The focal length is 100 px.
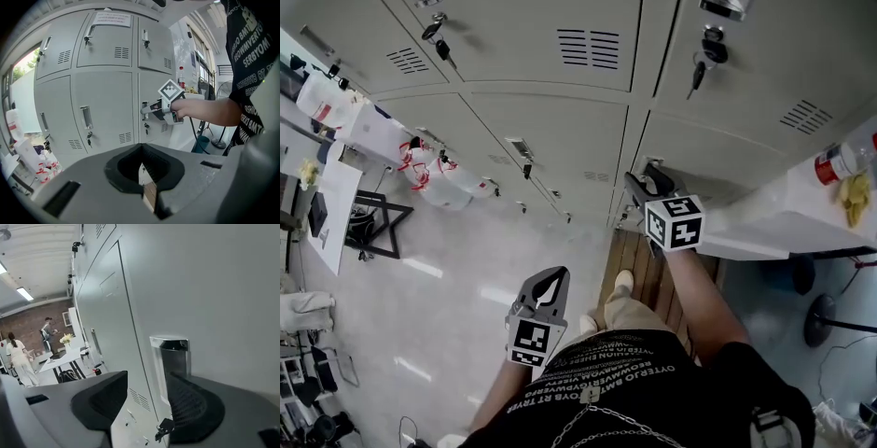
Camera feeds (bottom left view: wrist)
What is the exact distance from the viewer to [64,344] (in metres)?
1.491

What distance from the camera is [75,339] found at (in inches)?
145.58

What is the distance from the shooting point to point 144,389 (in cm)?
19.4

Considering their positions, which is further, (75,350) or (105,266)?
(75,350)

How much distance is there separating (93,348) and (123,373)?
1.492 feet

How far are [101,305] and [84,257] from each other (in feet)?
0.710

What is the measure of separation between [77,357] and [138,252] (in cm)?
179.4

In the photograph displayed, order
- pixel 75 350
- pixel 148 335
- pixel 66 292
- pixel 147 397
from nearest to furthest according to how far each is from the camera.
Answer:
1. pixel 148 335
2. pixel 147 397
3. pixel 75 350
4. pixel 66 292

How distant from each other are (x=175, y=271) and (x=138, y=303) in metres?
0.060

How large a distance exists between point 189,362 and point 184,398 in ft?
0.114

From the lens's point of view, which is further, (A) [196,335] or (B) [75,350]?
(B) [75,350]

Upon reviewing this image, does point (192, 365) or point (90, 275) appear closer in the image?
point (192, 365)

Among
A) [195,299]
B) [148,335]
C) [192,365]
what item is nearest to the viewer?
[195,299]

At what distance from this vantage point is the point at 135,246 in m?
0.086

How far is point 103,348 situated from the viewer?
29.8cm

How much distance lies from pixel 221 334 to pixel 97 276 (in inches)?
9.74

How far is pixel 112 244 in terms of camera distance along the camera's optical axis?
117 millimetres

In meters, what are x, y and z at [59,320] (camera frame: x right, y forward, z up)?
(-3.743, 3.708, 0.629)

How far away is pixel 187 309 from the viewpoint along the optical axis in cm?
7.3

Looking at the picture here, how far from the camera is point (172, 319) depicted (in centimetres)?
8.7

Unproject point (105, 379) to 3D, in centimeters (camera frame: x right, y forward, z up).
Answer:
(-3.0, 7.8, -3.7)

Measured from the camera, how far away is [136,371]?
0.189 meters

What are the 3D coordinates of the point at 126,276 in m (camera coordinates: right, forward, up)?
(-0.020, 0.117, 0.082)
